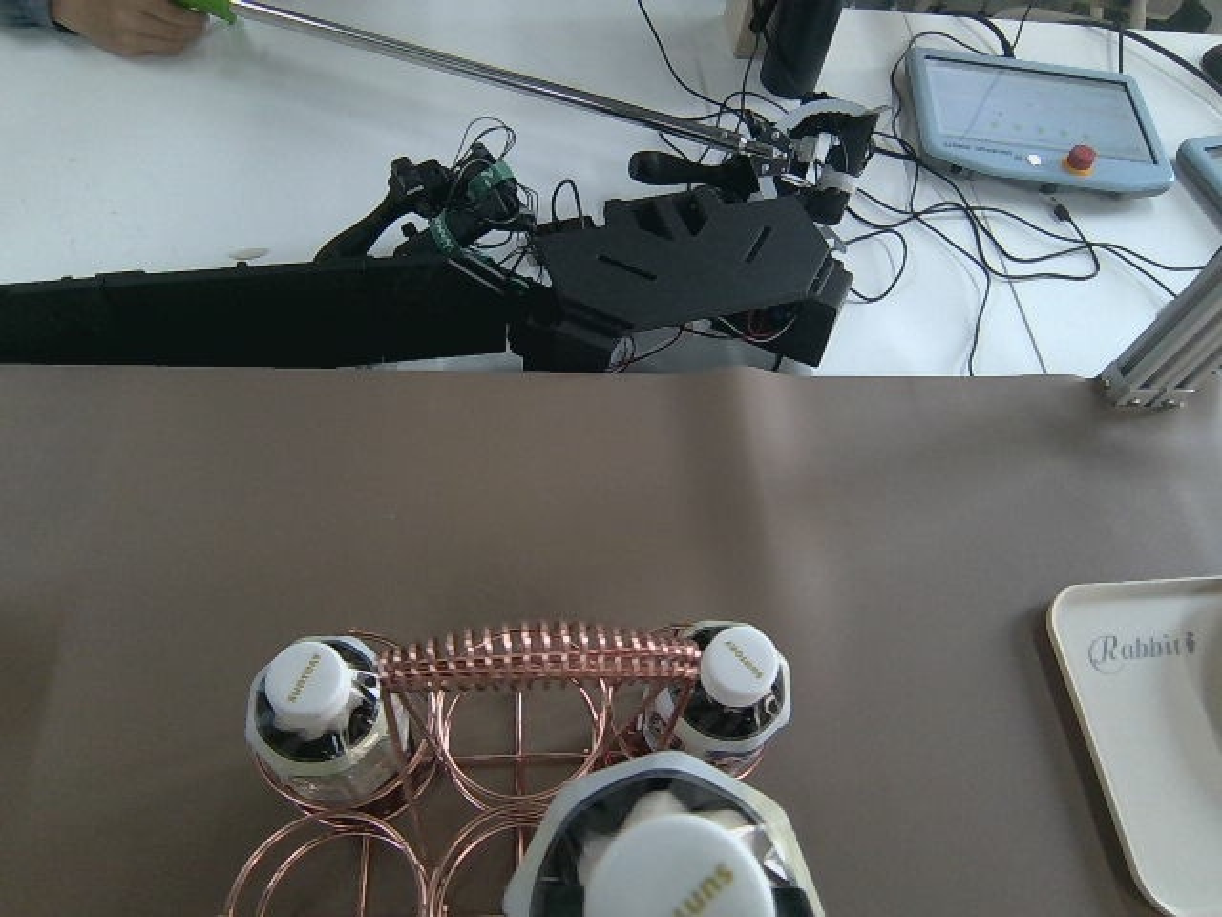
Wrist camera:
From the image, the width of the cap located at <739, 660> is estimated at 3.7 cm.
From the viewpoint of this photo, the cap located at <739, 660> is 40.2 cm away.
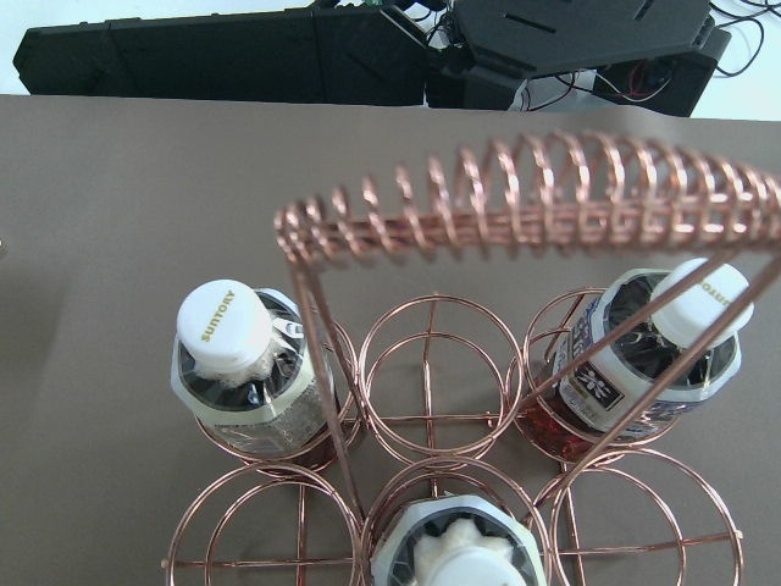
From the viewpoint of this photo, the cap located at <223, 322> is 20.1 cm away.
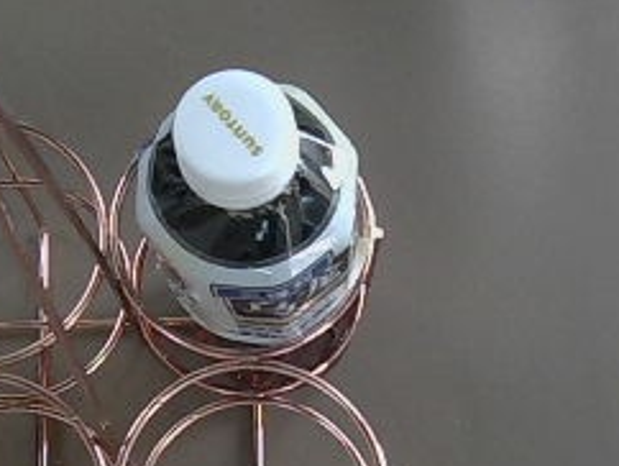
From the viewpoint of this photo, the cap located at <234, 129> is 29.4 cm away.
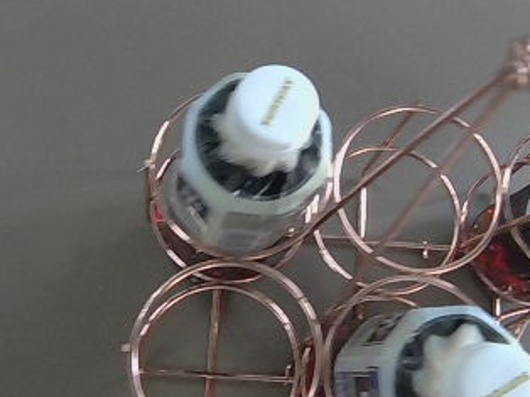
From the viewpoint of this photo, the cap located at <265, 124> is 27.7 cm away.
